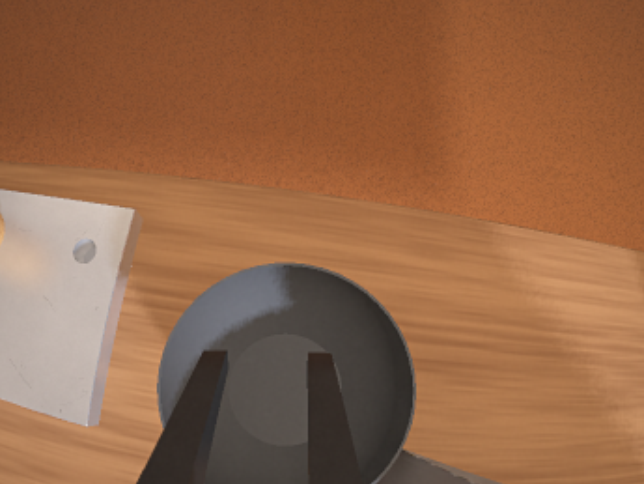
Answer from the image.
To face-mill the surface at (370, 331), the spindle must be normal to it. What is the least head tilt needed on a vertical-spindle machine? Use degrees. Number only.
67
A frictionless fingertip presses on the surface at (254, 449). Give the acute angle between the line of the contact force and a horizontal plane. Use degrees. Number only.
44
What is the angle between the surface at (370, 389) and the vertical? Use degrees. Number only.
36
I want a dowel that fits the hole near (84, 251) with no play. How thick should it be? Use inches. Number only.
0.6
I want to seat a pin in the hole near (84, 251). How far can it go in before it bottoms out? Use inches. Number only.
0.6
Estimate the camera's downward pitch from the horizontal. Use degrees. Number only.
71
